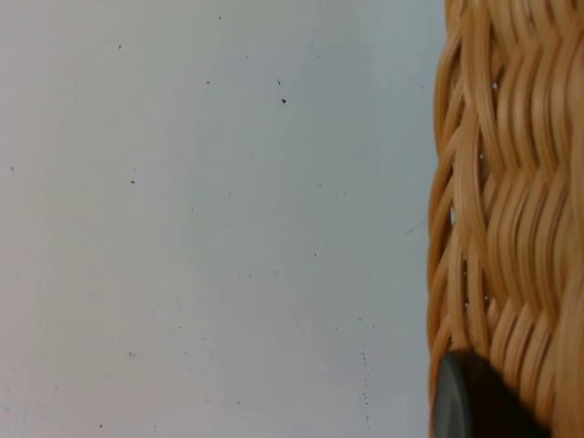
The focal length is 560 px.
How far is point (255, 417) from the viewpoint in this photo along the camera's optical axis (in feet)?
0.978

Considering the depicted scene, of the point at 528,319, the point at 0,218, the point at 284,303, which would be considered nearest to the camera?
the point at 528,319

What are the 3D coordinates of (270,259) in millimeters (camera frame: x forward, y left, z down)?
(307, 14, 17)

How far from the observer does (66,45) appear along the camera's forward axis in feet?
0.871

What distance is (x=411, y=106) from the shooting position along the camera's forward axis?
14.21 inches

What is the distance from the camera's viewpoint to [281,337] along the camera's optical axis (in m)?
0.307

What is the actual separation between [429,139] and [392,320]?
0.120m

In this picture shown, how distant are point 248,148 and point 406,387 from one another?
175 mm

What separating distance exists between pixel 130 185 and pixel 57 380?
3.77 inches

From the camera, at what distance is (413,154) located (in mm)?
359

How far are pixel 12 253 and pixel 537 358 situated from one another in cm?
23.1

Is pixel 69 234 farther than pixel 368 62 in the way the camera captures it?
No

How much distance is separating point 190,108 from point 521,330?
0.236 metres

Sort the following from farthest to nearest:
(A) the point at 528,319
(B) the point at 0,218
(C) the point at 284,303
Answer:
(C) the point at 284,303, (B) the point at 0,218, (A) the point at 528,319

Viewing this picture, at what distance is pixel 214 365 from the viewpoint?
29.1 centimetres

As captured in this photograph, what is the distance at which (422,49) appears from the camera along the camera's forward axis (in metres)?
0.368

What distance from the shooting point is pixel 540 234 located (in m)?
0.084

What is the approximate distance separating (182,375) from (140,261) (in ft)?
0.202

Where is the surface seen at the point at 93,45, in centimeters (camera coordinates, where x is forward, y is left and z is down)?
(27.1, 9.7, -8.8)

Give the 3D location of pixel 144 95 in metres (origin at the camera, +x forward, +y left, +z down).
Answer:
(0.281, 0.075, -0.067)

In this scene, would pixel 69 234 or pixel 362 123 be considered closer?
pixel 69 234

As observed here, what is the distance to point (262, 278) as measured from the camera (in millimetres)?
304
